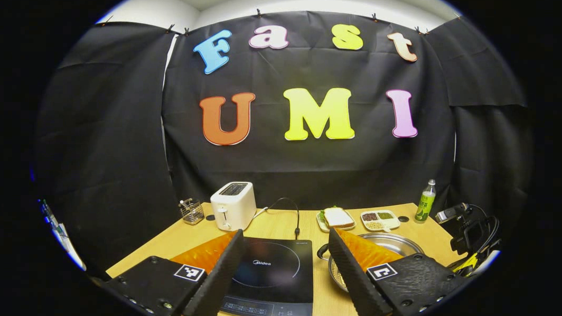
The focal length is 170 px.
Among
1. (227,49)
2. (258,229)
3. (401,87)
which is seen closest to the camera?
(258,229)

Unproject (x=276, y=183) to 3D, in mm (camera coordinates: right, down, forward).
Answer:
(-22, 133, 782)

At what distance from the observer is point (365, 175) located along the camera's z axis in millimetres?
728

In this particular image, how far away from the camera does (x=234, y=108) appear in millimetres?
774

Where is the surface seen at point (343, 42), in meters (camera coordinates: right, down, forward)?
(0.328, -0.725, 0.673)

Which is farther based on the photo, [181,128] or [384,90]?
[181,128]

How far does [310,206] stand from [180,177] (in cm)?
72.4

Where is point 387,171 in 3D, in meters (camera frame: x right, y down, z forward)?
(0.523, 0.074, 0.712)

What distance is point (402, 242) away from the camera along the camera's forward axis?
31.4 cm

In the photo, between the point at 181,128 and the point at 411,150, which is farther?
the point at 181,128

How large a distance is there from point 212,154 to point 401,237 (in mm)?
871

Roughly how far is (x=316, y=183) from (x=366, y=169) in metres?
0.257

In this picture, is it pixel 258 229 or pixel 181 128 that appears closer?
pixel 258 229

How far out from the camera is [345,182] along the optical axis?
29.26 inches

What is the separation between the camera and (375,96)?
0.687 meters

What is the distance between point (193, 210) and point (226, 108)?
1.815 feet

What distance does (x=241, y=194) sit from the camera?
57.2 cm

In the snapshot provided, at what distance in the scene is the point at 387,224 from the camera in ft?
1.528

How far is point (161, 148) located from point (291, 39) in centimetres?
98.0

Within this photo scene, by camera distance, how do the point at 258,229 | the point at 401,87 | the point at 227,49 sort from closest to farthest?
the point at 258,229, the point at 401,87, the point at 227,49

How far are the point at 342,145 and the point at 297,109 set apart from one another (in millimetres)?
280

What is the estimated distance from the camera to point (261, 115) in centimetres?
76.4

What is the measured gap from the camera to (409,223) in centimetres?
44.3
